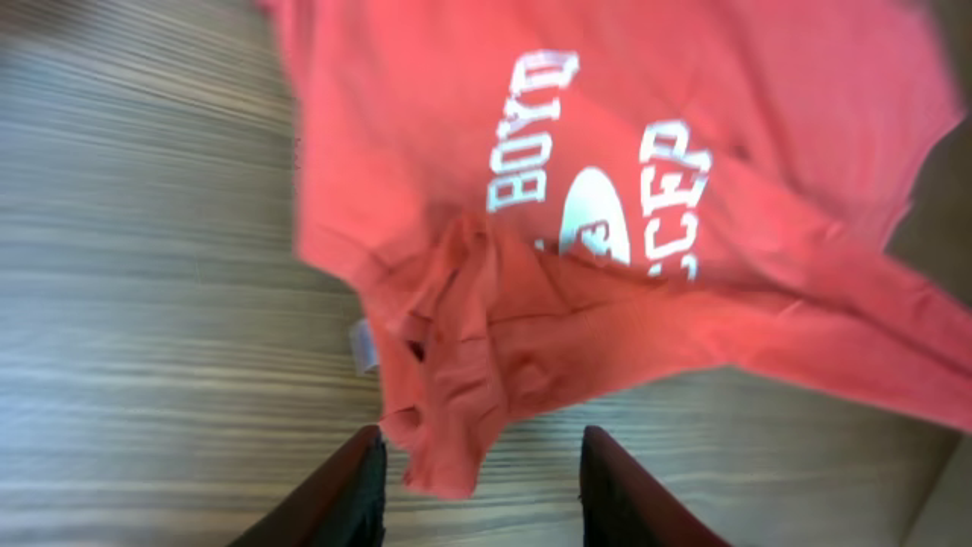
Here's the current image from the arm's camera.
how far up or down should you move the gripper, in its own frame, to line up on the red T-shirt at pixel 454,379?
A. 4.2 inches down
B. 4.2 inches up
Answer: A
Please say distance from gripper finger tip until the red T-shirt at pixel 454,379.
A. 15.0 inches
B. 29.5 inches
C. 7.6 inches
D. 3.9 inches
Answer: C
